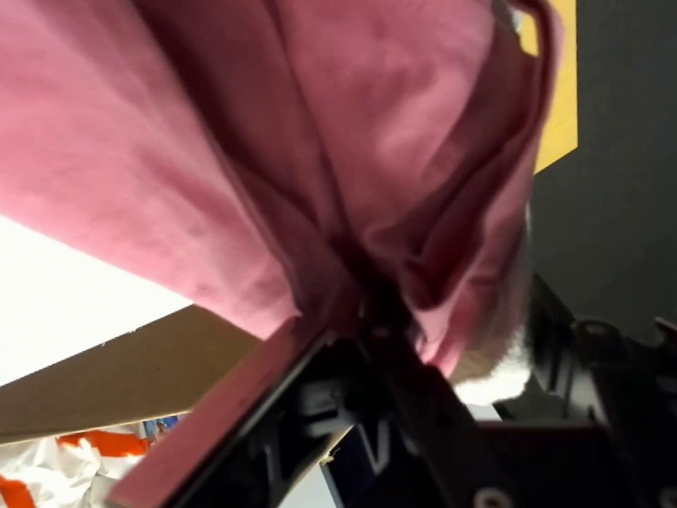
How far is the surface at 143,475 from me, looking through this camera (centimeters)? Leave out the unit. 8.2
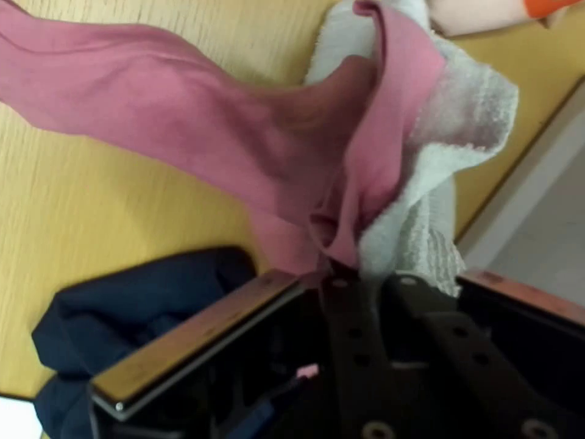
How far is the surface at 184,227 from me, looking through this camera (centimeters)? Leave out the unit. 35.9
